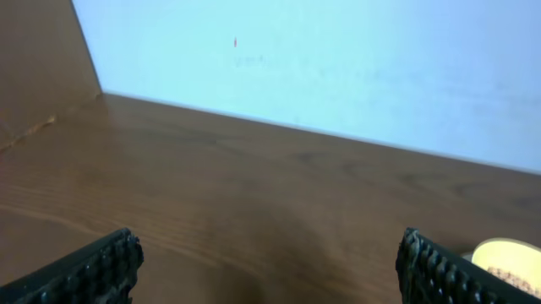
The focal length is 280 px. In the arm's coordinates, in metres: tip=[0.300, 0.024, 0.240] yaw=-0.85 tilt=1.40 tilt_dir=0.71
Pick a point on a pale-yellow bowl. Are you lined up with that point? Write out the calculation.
Pale-yellow bowl: at (510, 254)
Going straight down, the gripper lands: below the image
Error right in the image ~ 0.280 m
Error up in the image ~ 0.123 m
Image right, in the arm's axes = (cos(yaw), sin(yaw)) = (cos(-0.85), sin(-0.85)) = (0.660, -0.751)
Image up, in the arm's axes = (-sin(yaw), cos(yaw)) = (0.751, 0.660)
Move = error right * image right + error up * image up = 0.280 * (0.660, -0.751) + 0.123 * (0.751, 0.660) = (0.277, -0.129) m
New position = tip + move = (0.300, 0.024) + (0.277, -0.129) = (0.577, -0.105) m
Length of the move = sqrt(0.277**2 + (-0.129)**2) = 0.306 m
Lined up (within 0.02 m)? 0.306 >= 0.02, so no
